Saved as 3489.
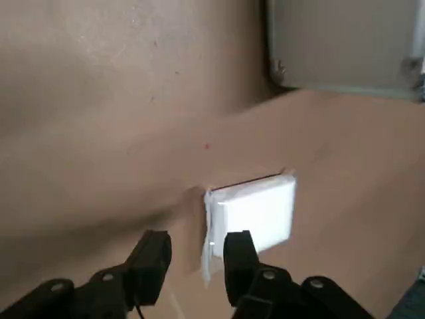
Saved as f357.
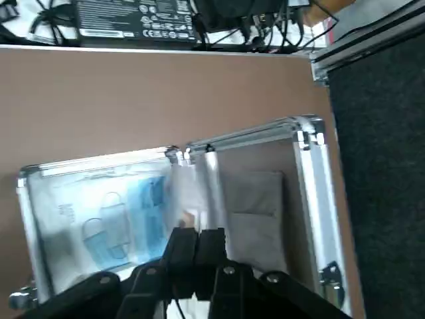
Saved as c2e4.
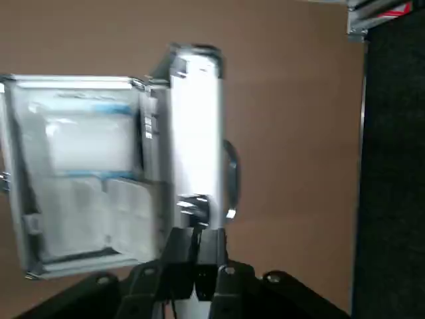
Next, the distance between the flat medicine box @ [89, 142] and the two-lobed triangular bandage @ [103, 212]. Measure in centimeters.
10.0
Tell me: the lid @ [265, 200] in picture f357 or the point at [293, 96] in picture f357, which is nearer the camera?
lid @ [265, 200] in picture f357
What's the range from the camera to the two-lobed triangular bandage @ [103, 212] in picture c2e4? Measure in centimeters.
35.8
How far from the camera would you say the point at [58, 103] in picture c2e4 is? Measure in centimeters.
31.7
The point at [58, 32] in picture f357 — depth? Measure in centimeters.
35.6
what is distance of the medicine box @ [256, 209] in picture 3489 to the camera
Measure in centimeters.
24.0
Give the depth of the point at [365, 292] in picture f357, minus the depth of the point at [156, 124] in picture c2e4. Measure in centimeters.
32.8
